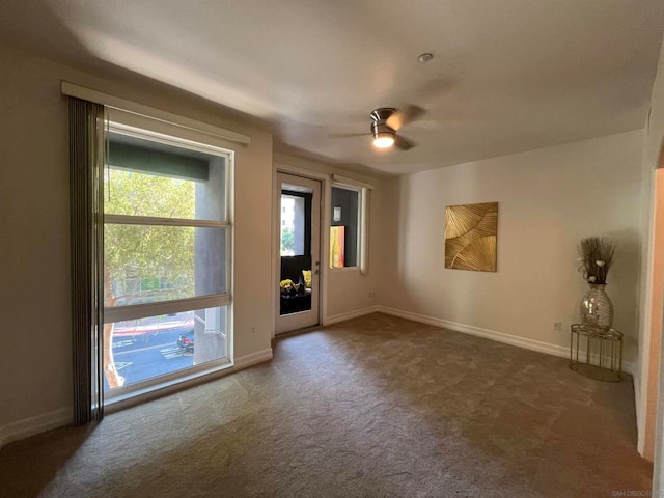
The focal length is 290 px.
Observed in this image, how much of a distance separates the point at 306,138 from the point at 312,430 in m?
2.85

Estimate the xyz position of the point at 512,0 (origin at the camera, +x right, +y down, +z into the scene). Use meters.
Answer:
(0.85, -1.18, 1.39)

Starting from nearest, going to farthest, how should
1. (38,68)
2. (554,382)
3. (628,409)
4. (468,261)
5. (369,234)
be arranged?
(38,68) → (628,409) → (554,382) → (468,261) → (369,234)

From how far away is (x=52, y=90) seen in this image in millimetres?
2023

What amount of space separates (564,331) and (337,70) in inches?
149

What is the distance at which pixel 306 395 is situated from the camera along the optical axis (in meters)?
2.54

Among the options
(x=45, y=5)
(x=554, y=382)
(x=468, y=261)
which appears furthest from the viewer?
(x=468, y=261)

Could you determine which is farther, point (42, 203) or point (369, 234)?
point (369, 234)

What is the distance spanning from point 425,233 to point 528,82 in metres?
2.89

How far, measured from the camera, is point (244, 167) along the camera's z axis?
304cm

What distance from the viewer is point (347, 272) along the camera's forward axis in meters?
5.01

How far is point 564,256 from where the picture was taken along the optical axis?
3.47 metres

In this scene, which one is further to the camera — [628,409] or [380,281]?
[380,281]

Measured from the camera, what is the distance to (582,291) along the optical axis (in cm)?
335

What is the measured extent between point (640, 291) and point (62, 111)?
493cm

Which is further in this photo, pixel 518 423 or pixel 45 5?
pixel 518 423

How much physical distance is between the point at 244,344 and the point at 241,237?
3.75 ft

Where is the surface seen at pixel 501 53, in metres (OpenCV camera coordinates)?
(1.03, -1.19, 1.78)

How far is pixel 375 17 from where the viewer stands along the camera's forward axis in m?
1.52

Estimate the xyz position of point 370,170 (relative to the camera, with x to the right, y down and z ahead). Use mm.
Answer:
(643, -1294, 4859)

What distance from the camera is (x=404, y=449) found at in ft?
6.25

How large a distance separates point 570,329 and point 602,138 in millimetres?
2166

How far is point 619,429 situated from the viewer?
83.8 inches
